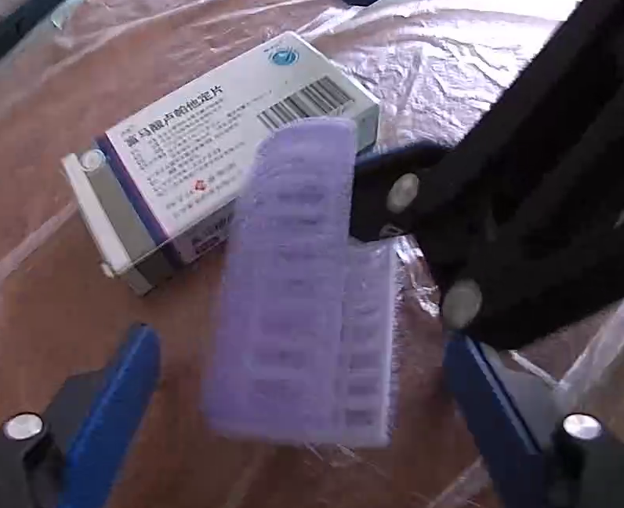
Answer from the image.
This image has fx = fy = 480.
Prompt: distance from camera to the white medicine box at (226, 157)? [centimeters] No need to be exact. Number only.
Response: 14

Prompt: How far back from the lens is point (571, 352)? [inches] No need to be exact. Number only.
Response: 5

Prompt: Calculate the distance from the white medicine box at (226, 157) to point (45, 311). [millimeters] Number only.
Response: 75

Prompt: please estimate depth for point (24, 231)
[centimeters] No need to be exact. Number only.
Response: 15

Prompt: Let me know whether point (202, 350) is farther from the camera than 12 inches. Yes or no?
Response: no

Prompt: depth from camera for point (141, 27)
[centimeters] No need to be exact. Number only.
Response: 19

